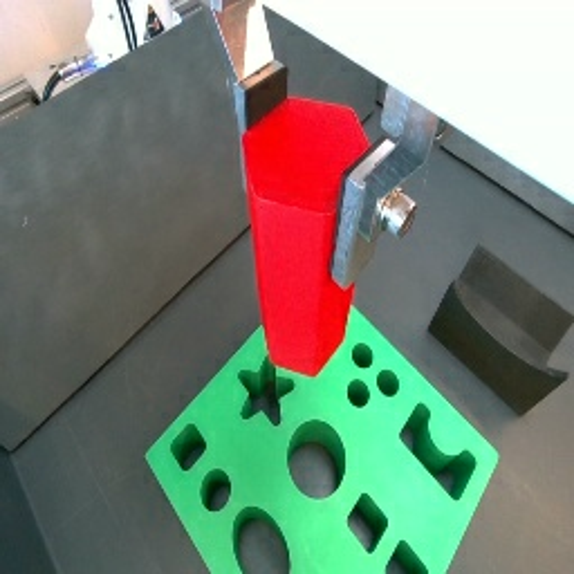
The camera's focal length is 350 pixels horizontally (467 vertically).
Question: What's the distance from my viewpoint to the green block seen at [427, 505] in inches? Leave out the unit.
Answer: 11.6

